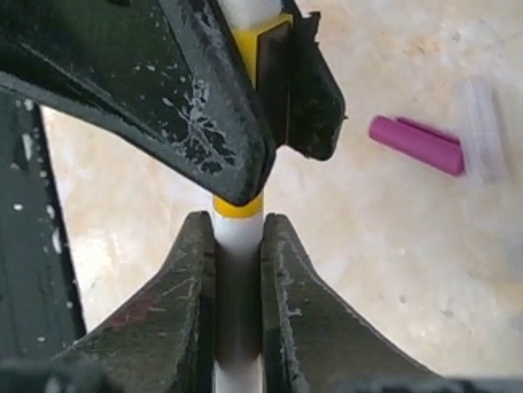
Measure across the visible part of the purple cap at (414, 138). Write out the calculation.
Physical size ≈ 4.0 cm
Edges: (372, 119), (461, 159)
Apparent size = √((461 - 372)² + (159 - 119)²) = 98 px
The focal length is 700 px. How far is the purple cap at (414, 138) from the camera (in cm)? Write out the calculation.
Depth = focal length · physical size / apparent size = 700 · 4.0 / 98 = 28.6 cm
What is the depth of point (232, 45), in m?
0.105
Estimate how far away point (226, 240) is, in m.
0.121
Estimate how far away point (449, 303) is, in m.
0.261
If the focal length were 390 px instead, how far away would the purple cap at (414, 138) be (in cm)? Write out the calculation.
Depth = focal length · physical size / apparent size = 390 · 4.0 / 98 = 15.9 cm
